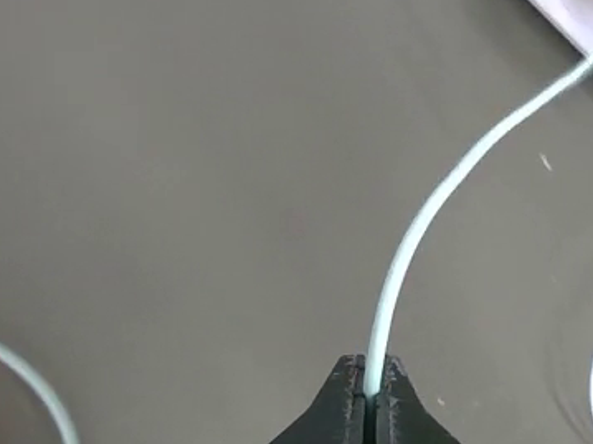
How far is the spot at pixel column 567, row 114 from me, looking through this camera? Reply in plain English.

The depth at the spot at pixel column 567, row 114 is 38 centimeters.

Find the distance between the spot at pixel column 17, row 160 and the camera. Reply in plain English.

The spot at pixel column 17, row 160 is at a depth of 32 centimeters.

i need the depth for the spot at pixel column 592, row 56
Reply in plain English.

Judging by eye, the spot at pixel column 592, row 56 is 38 centimeters from the camera.

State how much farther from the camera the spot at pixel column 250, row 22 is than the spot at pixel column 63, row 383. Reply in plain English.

The additional distance from the camera to the spot at pixel column 250, row 22, beyond the spot at pixel column 63, row 383, is 6 centimeters.

